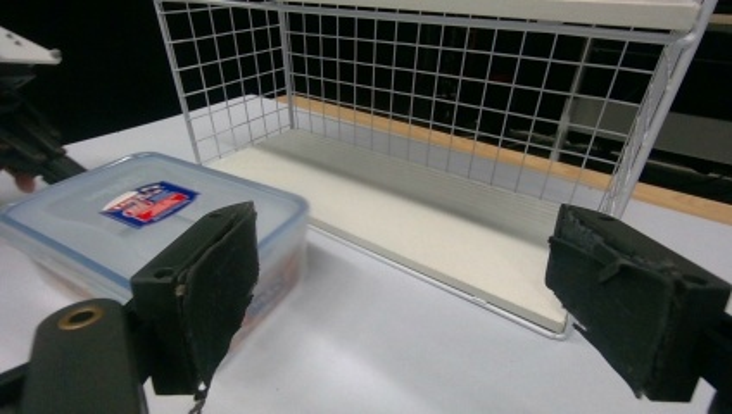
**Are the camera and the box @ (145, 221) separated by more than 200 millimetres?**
Yep.

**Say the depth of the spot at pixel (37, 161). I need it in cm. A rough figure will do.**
31

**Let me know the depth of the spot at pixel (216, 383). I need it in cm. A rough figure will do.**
22

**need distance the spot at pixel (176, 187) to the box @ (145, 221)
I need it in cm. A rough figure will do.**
4

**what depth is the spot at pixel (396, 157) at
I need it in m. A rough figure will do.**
0.48

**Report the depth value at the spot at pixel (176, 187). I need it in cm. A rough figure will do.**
28

